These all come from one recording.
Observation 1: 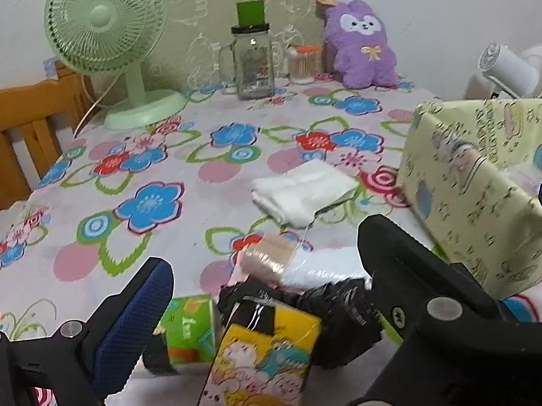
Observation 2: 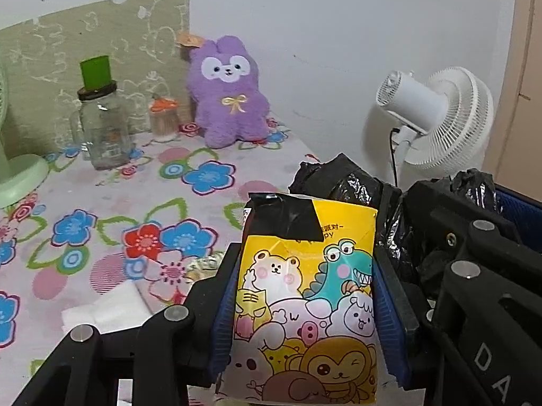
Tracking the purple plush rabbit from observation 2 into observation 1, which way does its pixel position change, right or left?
right
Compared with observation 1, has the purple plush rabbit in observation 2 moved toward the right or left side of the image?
left
